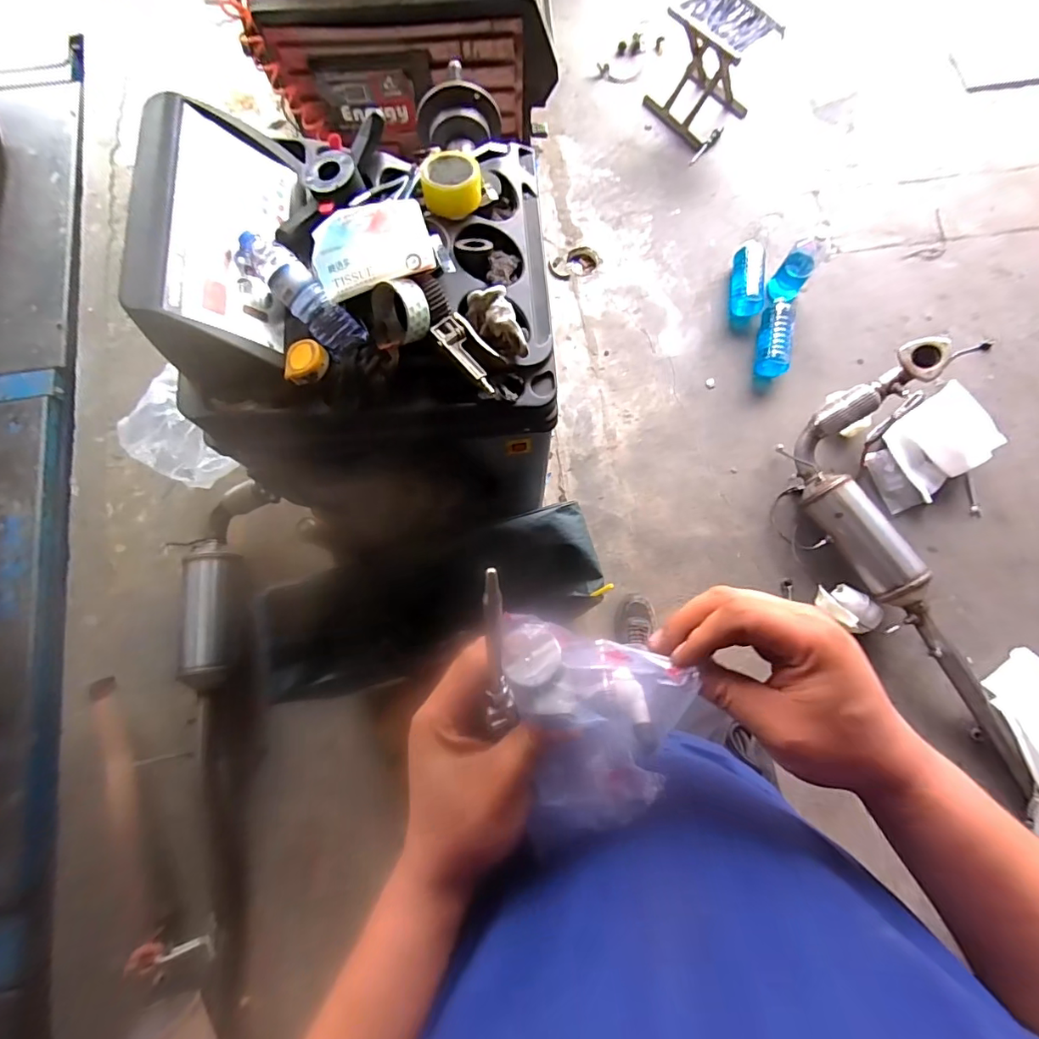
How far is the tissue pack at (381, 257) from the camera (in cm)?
69.3
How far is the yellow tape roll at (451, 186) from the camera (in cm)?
80.7
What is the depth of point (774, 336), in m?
1.488
